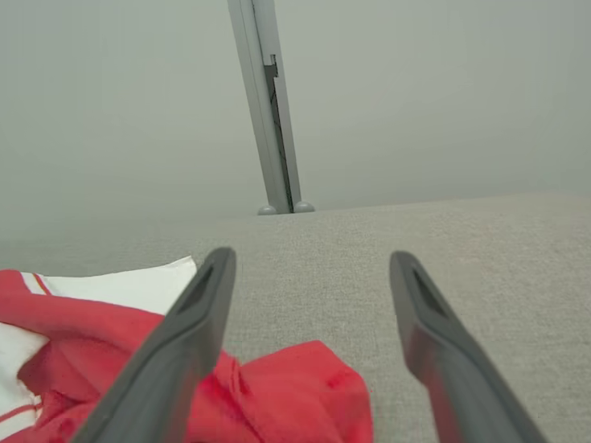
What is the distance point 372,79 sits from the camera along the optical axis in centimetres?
62.3

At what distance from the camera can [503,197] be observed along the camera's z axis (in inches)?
16.50

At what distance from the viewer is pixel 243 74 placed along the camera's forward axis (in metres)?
0.646

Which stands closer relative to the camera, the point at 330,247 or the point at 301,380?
the point at 301,380

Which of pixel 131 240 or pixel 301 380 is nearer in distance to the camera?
pixel 301 380

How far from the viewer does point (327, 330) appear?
0.253 m

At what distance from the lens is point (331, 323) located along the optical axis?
0.258 m

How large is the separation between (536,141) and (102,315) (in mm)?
672

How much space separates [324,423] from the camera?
171mm

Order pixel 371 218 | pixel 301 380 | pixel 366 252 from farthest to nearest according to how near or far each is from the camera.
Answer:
1. pixel 371 218
2. pixel 366 252
3. pixel 301 380

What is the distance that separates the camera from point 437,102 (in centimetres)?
62.5

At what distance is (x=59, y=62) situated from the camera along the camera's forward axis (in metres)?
0.670

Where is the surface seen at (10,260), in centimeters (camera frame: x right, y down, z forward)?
(-30.6, 4.1, 43.1)

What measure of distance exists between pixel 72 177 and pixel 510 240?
75.4 centimetres

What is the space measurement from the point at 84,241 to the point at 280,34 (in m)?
0.407

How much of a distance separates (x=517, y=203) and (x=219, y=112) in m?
0.482

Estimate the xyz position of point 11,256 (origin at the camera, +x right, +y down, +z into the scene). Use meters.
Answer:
(-0.315, 0.038, 0.446)

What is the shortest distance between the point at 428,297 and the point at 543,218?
32.8cm

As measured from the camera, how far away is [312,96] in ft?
2.130

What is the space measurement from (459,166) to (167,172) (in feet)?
1.701

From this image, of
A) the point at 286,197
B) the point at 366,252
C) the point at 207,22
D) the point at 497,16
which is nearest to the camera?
the point at 366,252

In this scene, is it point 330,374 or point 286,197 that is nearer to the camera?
point 330,374

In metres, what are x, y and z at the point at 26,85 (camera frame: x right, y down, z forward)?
(-0.458, -0.232, 0.695)
